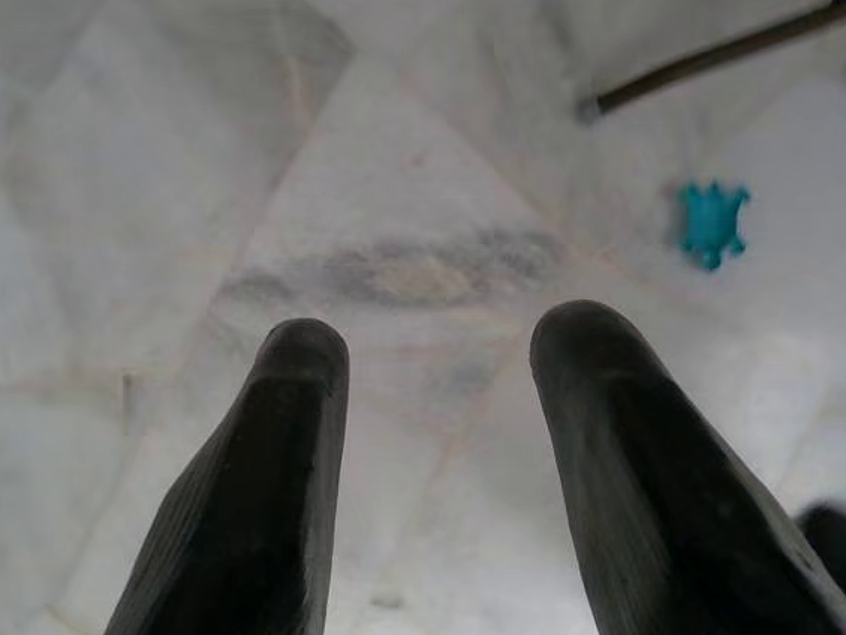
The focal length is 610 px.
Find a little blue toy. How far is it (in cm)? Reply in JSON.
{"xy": [716, 204], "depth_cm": 61.6}
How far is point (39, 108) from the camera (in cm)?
81.8
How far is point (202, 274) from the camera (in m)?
0.696
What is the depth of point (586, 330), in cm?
9.2
